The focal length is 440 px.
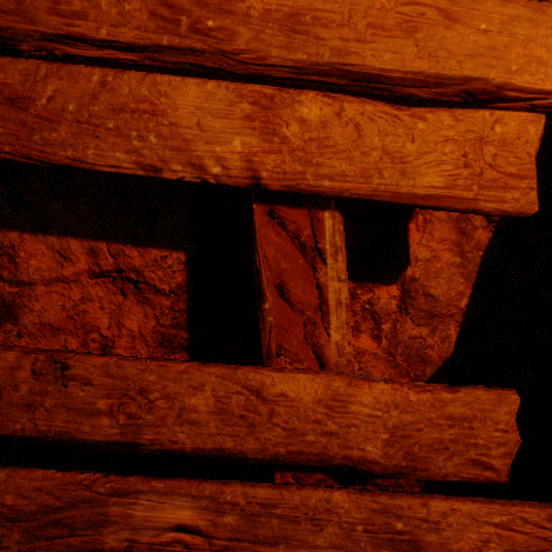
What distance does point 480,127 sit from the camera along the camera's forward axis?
115 centimetres

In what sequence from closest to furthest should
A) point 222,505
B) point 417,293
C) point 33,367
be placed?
1. point 33,367
2. point 222,505
3. point 417,293

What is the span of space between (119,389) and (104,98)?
709 millimetres

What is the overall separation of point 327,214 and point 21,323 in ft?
3.52

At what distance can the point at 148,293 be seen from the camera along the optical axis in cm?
149

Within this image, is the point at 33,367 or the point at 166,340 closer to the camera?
the point at 33,367

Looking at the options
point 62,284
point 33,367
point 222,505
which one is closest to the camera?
point 33,367

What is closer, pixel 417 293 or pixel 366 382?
pixel 366 382

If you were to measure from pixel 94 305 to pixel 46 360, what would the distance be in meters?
0.43

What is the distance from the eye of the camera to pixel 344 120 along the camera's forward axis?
3.65 feet

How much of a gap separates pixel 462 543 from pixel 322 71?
1283 mm

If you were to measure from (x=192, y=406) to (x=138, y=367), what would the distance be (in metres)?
0.17

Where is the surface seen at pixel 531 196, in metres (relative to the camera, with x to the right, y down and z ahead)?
(0.64, -0.20, 1.18)

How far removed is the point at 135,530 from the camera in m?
1.10

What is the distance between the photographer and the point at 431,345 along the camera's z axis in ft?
5.67

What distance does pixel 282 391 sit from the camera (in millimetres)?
1117

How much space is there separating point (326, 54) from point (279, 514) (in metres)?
1.17

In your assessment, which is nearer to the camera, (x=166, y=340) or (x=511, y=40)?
(x=511, y=40)

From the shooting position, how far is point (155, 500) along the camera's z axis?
1103mm

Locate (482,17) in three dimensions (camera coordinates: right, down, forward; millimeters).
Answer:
(501, -633, 1143)

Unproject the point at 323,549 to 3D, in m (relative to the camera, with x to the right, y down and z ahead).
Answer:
(0.12, 0.73, 1.16)

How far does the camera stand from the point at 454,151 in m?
1.15

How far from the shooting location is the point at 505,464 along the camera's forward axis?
3.92 ft
